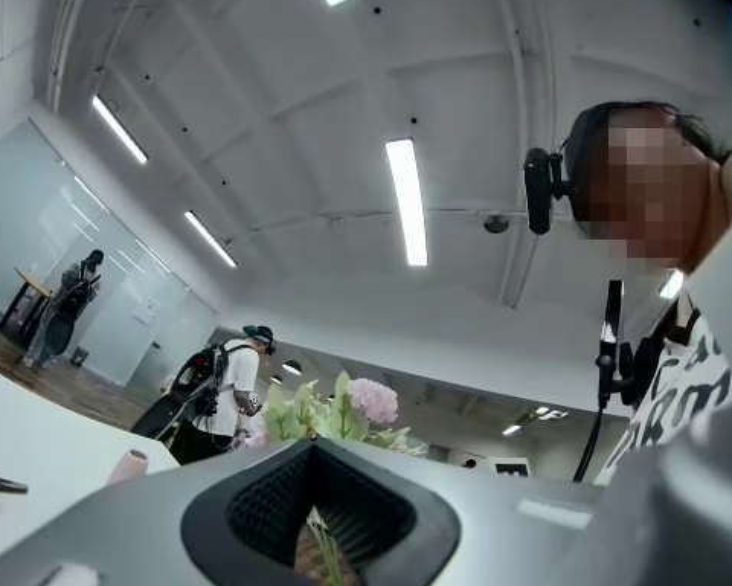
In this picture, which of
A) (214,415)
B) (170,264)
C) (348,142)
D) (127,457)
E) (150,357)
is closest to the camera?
(127,457)

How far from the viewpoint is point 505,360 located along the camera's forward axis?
281.2 cm

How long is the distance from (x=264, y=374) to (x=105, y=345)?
398.1cm

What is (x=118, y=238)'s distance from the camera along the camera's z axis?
8.293 feet

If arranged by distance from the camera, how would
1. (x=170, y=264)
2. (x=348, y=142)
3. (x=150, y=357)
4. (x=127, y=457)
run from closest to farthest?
1. (x=127, y=457)
2. (x=348, y=142)
3. (x=150, y=357)
4. (x=170, y=264)

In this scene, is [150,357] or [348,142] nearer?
[348,142]

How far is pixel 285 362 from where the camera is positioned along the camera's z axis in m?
5.403

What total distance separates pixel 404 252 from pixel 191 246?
163.51 inches

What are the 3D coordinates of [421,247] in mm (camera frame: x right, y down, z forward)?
(515, -417, 2167)

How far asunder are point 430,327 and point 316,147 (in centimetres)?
282.6

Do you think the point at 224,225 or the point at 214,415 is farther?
the point at 224,225

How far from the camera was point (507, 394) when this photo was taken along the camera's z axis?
2576 mm

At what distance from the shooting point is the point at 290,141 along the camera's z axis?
8.585 feet

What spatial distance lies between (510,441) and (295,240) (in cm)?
701.5

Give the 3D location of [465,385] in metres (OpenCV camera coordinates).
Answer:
(1.310, 1.129, 2.762)

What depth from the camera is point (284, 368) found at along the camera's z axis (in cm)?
561.1

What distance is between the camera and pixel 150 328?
3.038 meters

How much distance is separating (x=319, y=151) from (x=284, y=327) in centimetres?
289.6

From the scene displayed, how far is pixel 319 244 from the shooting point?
154.45 inches

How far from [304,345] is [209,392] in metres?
2.650

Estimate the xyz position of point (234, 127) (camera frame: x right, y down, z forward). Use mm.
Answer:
(-1640, -2332, 2513)

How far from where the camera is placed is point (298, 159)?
2808 mm

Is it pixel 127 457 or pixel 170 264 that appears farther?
pixel 170 264
